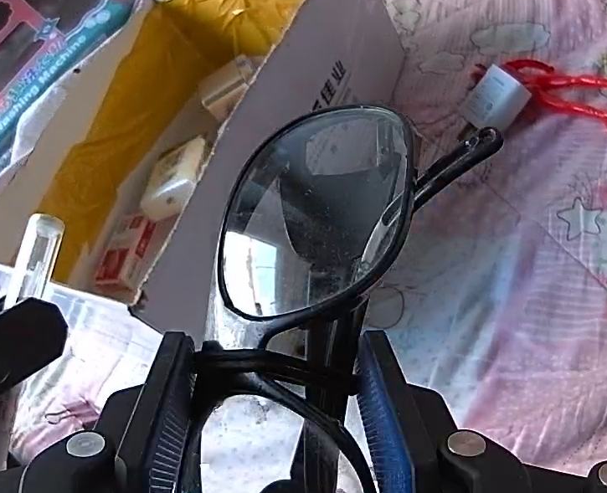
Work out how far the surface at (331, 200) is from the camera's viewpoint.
13.4 cm

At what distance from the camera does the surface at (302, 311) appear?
11.7 cm

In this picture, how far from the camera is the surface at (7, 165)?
63.5 cm

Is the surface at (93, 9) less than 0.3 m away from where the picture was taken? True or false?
False

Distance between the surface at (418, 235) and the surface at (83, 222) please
28.0 cm

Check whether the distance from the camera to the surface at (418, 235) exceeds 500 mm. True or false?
False

